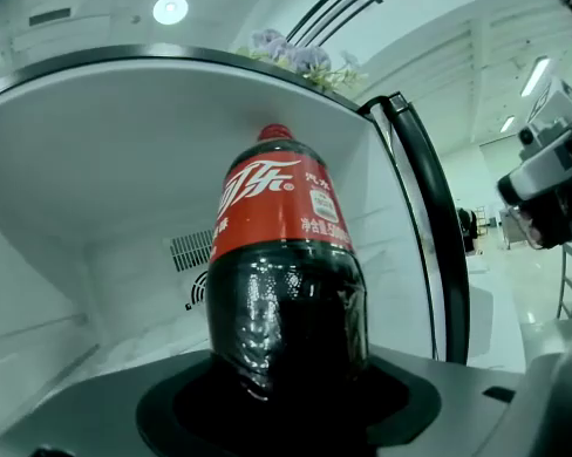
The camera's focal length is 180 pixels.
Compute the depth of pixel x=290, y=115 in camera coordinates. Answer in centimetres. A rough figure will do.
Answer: 15 cm
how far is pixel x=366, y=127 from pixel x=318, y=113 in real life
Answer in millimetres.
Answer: 84 mm
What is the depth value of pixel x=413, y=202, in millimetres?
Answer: 193 mm
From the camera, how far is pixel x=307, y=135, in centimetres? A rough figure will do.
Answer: 19 cm
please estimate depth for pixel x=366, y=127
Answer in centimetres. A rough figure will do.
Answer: 20 cm
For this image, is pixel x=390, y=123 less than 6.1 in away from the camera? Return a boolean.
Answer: false
